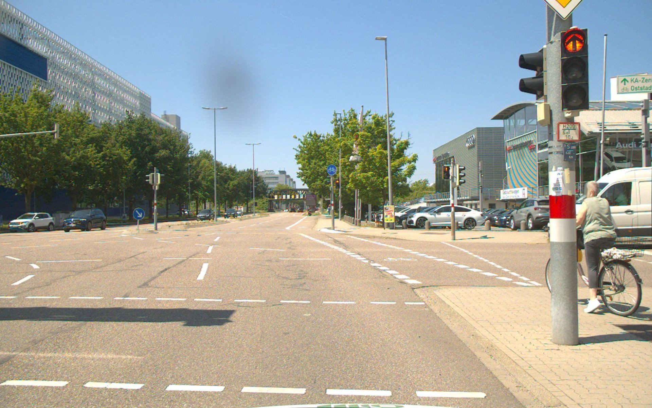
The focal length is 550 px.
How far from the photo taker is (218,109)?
51072 millimetres

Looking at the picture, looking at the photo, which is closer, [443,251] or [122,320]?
[122,320]

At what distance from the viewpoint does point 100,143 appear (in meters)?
66.4

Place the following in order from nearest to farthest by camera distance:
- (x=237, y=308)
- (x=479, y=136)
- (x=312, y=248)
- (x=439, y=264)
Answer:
1. (x=237, y=308)
2. (x=439, y=264)
3. (x=312, y=248)
4. (x=479, y=136)

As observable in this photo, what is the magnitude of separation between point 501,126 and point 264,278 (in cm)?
7021

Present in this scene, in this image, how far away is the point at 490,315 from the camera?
729cm

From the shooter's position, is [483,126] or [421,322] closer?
[421,322]

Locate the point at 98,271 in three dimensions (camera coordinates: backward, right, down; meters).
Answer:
(-11.97, -5.09, 1.48)

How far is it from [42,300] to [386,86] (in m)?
24.3

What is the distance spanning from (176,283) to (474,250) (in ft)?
33.3

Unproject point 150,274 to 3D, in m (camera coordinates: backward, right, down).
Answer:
(-11.46, -3.77, 1.47)

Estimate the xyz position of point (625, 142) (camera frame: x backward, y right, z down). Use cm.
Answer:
(-4176, 2239, -418)

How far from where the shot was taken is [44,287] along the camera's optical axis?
9782mm

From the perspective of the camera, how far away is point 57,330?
642 centimetres

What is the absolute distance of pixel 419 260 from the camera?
14.1 meters

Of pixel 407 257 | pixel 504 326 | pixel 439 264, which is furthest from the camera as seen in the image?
pixel 407 257

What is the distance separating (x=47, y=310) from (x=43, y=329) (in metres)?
1.37

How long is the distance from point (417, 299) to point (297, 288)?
222cm

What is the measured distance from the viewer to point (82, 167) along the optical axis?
62.8 m

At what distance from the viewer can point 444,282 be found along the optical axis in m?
10.5

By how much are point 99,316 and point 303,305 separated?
2813 mm

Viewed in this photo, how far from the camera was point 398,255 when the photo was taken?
15.6 m
